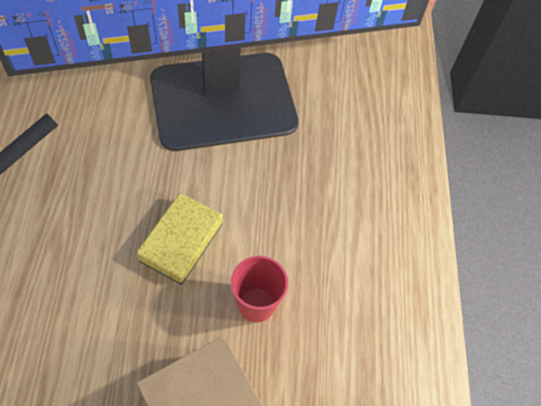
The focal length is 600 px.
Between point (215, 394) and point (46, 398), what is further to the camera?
point (46, 398)

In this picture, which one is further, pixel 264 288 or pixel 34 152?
pixel 34 152

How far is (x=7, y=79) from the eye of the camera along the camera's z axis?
0.97m

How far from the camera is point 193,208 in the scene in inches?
33.12

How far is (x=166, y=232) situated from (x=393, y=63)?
1.632 ft

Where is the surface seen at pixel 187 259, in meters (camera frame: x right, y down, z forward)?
(-0.111, 0.075, 0.803)

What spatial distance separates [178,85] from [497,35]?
3.514ft

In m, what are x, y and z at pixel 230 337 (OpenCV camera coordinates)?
(-0.052, 0.175, 0.783)

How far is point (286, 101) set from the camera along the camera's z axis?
0.97 m

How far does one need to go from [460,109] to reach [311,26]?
1.21 meters

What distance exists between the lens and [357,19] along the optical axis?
87.3 centimetres

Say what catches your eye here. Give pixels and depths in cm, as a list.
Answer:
- sponge [180, 238]: 81.7 cm
- monitor [185, 31]: 82.0 cm
- cup [259, 287]: 81.2 cm

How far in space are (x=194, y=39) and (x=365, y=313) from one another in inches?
17.37

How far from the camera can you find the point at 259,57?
3.316ft

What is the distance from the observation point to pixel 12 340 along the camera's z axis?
762 millimetres

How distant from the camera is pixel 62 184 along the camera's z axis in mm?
878

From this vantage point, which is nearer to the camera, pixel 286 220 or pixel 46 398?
pixel 46 398

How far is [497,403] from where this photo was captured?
1515 millimetres
